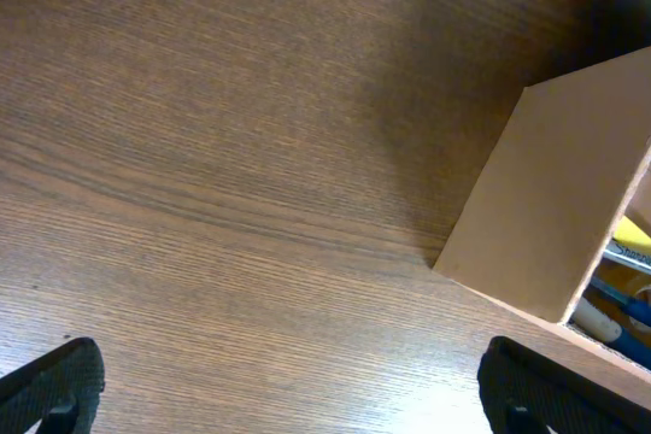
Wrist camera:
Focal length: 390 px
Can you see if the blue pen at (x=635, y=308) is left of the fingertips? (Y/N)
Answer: N.
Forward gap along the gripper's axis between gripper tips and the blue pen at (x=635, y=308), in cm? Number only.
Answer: 12.5
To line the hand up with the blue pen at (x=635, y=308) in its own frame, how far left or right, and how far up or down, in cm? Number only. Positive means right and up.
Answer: 21.4, -8.7
